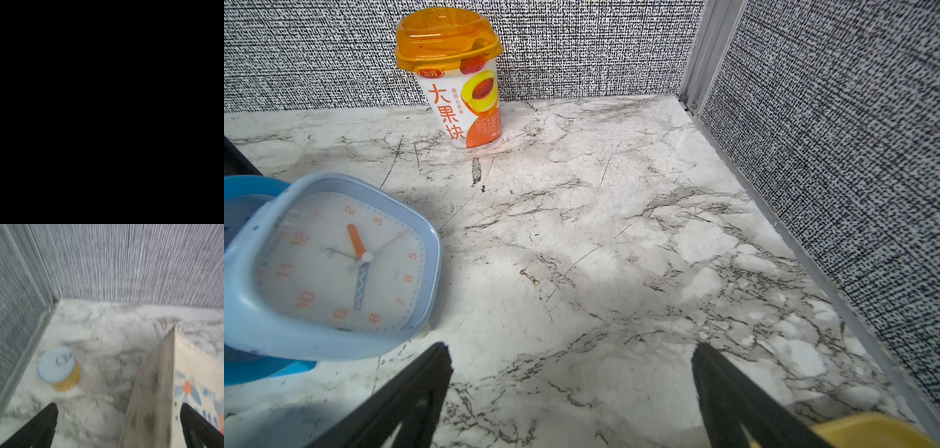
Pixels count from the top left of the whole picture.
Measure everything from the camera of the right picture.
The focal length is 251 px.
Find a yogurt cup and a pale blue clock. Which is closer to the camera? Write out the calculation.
Yogurt cup: at (456, 77), depth: about 24.0 cm
Pale blue clock: at (336, 263), depth: about 12.8 cm
Compare the depths: 12.8 < 24.0
Closer: pale blue clock
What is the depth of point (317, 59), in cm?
31.4
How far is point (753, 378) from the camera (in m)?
0.161
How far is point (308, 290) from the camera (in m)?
0.113
